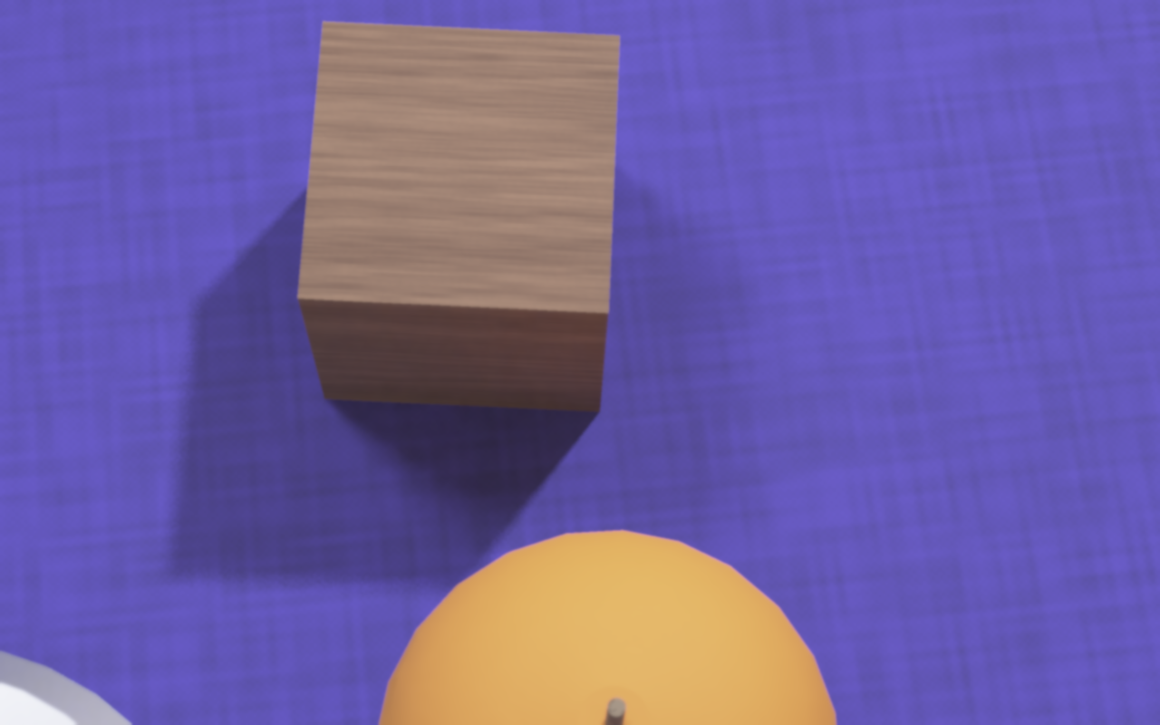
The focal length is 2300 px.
From the viewpoint of this photo, the block located at (460, 216) is 35cm away.
The distance between the lens and point (613, 159) is 36cm.
The distance between the lens and point (617, 634) is 32cm.
The distance between the camera and point (323, 334) comes out to 36cm.
In this image, the depth of point (455, 235) is roughly 35cm.
The estimated distance from point (803, 460) to point (455, 235) is 8cm.
